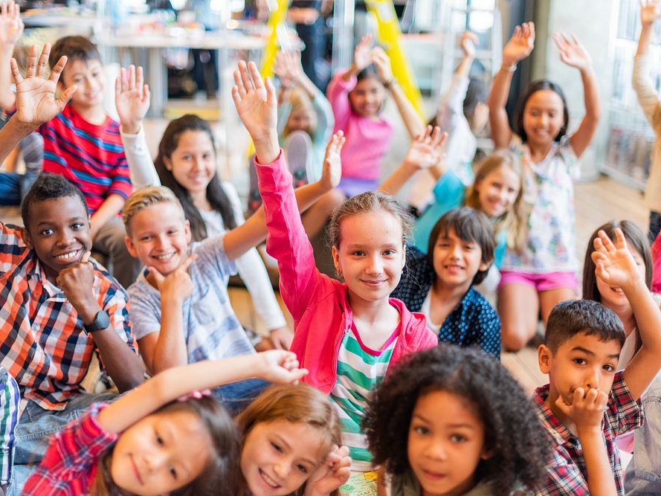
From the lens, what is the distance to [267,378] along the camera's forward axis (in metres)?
1.26

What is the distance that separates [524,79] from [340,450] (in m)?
5.06

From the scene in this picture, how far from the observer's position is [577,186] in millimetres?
5641

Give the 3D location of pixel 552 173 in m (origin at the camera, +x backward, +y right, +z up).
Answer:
(-3.01, 0.87, 0.29)

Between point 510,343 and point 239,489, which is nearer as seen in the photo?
point 239,489

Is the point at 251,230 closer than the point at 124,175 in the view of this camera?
Yes

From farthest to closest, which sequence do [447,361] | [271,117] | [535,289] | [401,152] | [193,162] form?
[401,152] → [535,289] → [193,162] → [271,117] → [447,361]

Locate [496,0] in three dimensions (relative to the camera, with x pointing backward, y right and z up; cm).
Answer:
(-588, 126, 189)

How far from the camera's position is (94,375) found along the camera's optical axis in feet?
7.54

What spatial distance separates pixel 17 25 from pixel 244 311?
147 cm

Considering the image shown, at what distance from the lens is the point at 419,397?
1176 millimetres

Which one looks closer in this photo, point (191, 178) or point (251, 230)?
point (251, 230)

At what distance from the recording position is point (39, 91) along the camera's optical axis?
5.65 feet

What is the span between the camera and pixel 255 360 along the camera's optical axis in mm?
1243

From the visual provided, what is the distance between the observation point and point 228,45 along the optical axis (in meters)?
5.29

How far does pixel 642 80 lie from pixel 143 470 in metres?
2.60

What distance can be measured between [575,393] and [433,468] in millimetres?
356

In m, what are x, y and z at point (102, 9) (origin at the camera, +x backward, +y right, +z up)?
(-4.64, -1.35, 1.42)

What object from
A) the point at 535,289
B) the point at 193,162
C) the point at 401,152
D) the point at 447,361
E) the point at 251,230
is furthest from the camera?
the point at 401,152

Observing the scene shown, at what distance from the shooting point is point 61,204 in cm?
182

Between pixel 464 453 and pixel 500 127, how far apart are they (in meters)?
2.24

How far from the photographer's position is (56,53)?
108 inches

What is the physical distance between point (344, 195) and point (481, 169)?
0.75 m
